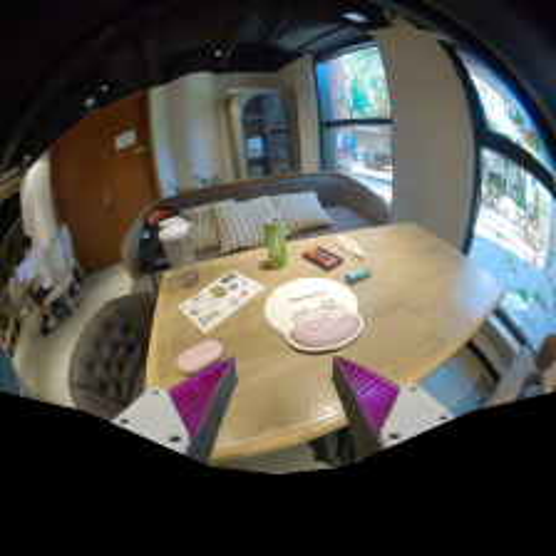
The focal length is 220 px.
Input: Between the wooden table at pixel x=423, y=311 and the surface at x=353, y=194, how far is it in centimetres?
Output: Approx. 137.6 centimetres
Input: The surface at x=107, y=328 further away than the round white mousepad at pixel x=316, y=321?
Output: Yes
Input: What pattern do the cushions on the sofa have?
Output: The cushions have stripes.
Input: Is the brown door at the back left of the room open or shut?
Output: Shut
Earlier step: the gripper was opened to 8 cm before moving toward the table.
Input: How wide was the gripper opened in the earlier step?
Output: 8 cm
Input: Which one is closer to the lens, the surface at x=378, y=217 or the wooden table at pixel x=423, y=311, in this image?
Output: The wooden table at pixel x=423, y=311
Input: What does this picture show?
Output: A gripper with two purple-lined fingers faces a wooden table holding a mouse pad, a can, a clear cup, a sticker sheet and other small items, with a sofa and windows behind.
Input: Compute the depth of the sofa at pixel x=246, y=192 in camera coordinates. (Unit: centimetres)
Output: Approx. 162.3 centimetres
